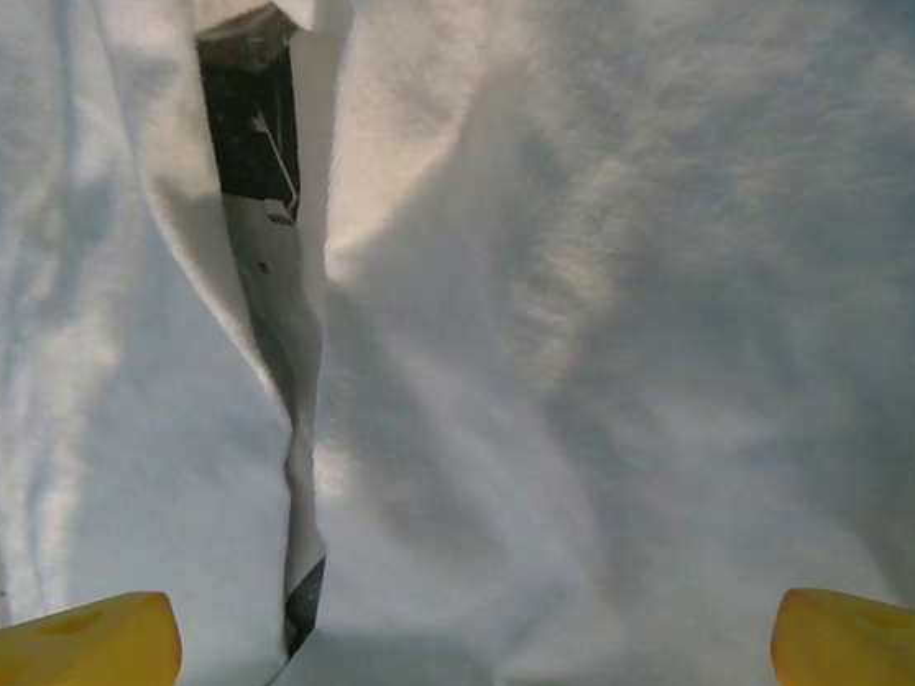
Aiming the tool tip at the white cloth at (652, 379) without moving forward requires three centimetres to the right and two centimetres up.
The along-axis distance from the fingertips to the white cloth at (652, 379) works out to four centimetres.
